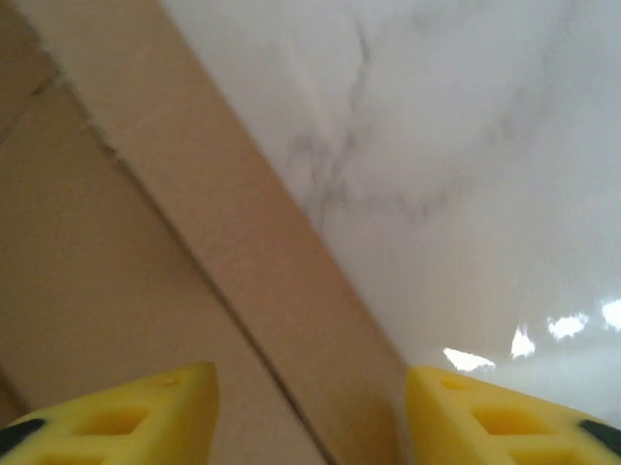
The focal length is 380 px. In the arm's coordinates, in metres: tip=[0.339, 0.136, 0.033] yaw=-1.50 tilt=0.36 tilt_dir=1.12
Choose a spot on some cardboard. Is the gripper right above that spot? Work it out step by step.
Cardboard: at (335, 360)
Going straight down, the gripper lands at: (322, 364)
Error right in the image ≈ 0.003 m
Error up in the image ≈ 0.000 m
Image right, in the arm's axes = (cos(yaw), sin(yaw)) = (cos(-1.50), sin(-1.50)) = (0.071, -0.997)
Image up, in the arm's axes = (-sin(yaw), cos(yaw)) = (0.997, 0.071)
Move = error right × image right + error up × image up = 0.003 × (0.071, -0.997) + 0.000 × (0.997, 0.071) = (0.000, -0.003) m
Target = tip + move = (0.339, 0.136) + (0.000, -0.003) = (0.339, 0.133) m
Distance to move = √(0.000² + (-0.003)²) = 0.003 m
Lined up (within 0.02 m)? 0.003 < 0.02, so yes
